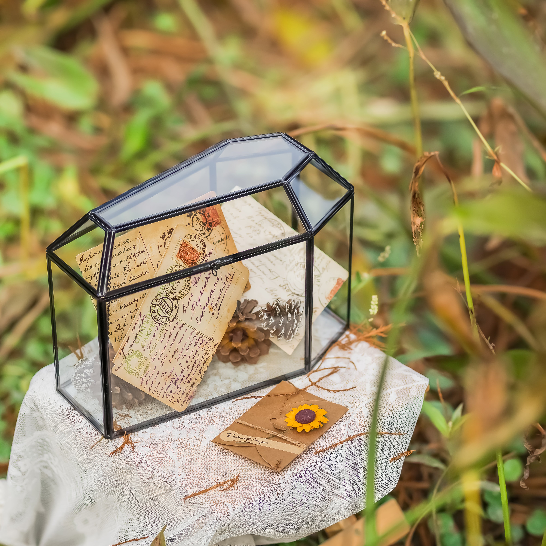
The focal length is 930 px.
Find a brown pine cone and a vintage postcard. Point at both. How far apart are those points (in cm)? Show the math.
Brown pine cone: pixel (243, 337), depth ≈ 79.9 cm
Vintage postcard: pixel (181, 321), depth ≈ 75.7 cm
Difference in the image plane ≈ 5.2 cm
Depth difference = 79.9 - 75.7 = 4.2 cm
Distance = √(difference in the image plane² + depth difference²) = √(5.2² + 4.2²) = 6.7 cm
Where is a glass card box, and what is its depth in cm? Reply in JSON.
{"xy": [201, 284], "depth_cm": 75.3}
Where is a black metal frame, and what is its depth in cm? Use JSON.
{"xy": [194, 270], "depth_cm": 73.5}
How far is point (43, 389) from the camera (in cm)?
80.9
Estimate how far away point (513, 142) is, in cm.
98.2
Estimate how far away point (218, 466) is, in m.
0.73
